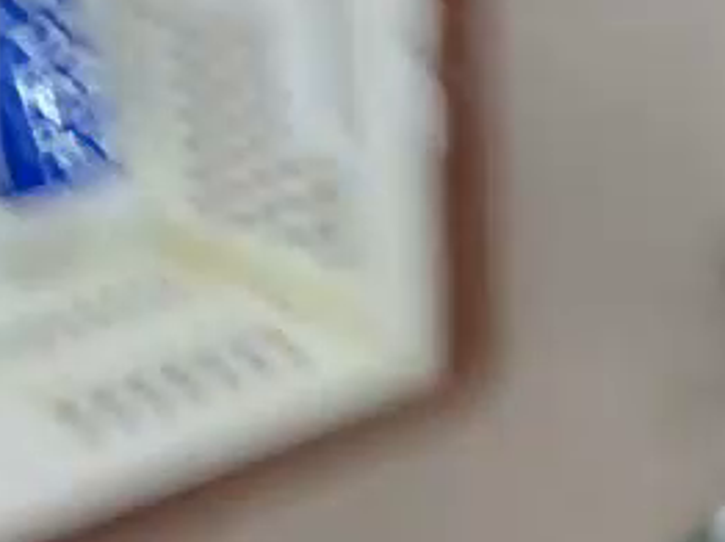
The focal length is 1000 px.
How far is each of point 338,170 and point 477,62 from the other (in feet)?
0.179

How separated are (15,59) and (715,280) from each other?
1.662 feet

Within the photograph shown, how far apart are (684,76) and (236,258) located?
37.9 centimetres

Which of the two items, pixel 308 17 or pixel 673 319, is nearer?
pixel 308 17

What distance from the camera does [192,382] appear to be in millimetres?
278

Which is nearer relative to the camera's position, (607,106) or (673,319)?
(607,106)

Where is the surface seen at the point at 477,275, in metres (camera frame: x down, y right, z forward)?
(0.001, 0.030, 0.263)

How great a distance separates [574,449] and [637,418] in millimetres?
63

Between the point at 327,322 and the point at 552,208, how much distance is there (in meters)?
0.296

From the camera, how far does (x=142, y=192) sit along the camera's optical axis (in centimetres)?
39.9

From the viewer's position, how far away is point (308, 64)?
0.933 feet

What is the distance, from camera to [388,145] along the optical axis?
0.837 ft

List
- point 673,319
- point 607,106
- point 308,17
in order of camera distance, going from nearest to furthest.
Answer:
point 308,17 < point 607,106 < point 673,319

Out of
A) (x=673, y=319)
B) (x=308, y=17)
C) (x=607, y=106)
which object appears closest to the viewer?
(x=308, y=17)

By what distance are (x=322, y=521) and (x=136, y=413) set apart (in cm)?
27.3

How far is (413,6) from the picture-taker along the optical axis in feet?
0.782

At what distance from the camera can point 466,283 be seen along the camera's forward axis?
0.854 ft

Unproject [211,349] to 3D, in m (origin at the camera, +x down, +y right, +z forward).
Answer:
(0.024, -0.046, 0.301)

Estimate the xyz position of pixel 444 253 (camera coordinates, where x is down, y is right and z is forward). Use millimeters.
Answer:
(-5, 21, 256)

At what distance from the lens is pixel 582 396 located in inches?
24.43

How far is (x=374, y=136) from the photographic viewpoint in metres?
0.260

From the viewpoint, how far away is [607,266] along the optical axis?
23.83 inches
